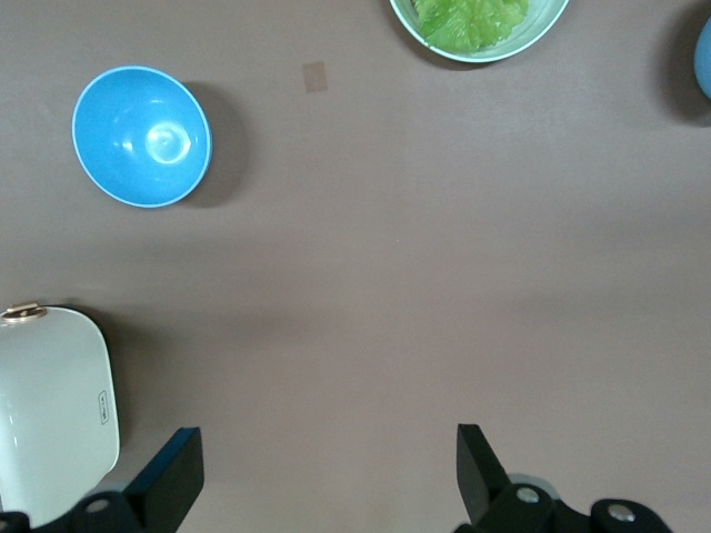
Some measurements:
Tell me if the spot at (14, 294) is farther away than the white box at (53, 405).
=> Yes.
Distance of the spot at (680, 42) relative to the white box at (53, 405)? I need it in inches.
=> The distance is about 29.8 inches.
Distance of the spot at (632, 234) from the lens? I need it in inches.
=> The depth is 20.1 inches.
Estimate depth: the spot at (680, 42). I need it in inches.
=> It's roughly 18.2 inches from the lens.
